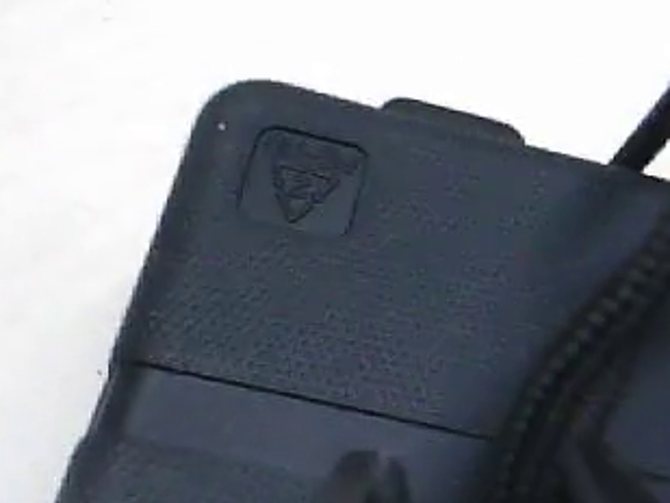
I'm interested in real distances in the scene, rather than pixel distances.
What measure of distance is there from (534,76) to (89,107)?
0.112 meters

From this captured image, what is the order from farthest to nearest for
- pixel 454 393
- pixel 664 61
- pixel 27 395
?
pixel 664 61, pixel 27 395, pixel 454 393

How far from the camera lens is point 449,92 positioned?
10.89 inches

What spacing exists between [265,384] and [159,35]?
174 mm

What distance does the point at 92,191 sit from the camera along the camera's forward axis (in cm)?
26.0

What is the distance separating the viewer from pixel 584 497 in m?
0.100

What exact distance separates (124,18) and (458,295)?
18.3cm

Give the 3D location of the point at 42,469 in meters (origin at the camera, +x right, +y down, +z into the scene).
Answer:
(-0.059, 0.045, 0.228)

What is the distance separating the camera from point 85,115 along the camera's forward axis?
10.64 inches

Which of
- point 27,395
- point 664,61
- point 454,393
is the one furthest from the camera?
point 664,61

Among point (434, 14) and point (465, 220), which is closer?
point (465, 220)

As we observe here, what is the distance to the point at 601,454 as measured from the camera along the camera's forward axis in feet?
0.362

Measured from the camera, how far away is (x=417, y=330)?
127mm

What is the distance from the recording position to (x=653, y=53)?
0.285 meters

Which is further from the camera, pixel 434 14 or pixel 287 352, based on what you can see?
pixel 434 14

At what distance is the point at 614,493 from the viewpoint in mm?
99

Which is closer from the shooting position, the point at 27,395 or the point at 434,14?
the point at 27,395

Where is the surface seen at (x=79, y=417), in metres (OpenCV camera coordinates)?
(-0.053, 0.035, 0.233)

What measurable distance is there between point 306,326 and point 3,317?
0.442 feet

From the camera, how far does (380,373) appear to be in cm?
12.6

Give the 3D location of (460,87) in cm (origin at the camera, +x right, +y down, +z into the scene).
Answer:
(3.3, -4.3, 27.8)

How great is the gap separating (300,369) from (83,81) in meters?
0.168

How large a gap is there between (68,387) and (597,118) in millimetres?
145
